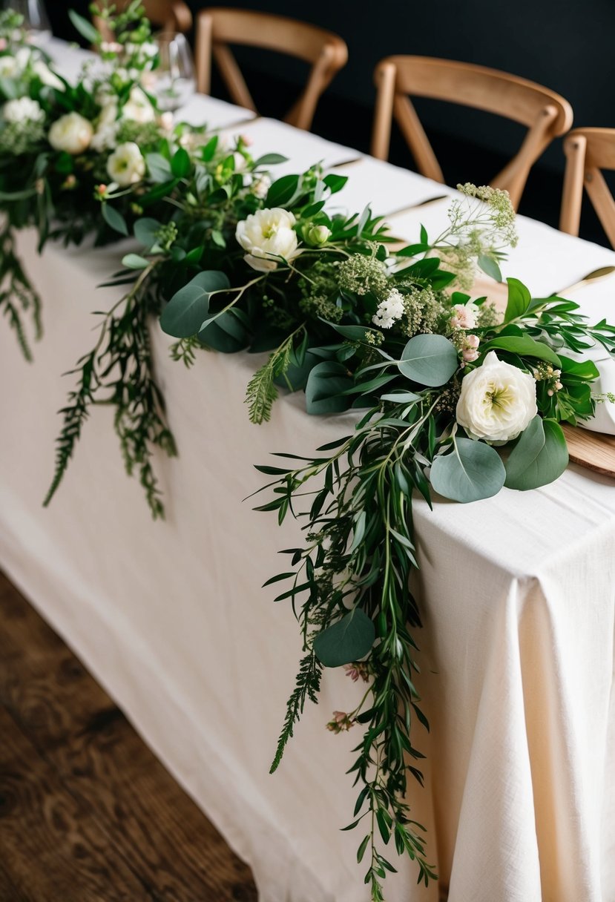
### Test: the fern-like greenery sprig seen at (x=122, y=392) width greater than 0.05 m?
Yes.

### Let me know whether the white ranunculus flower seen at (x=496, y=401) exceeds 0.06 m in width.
Yes.

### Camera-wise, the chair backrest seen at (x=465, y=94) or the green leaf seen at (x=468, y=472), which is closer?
green leaf

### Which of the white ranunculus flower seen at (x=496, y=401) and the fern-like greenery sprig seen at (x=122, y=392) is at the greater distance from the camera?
fern-like greenery sprig

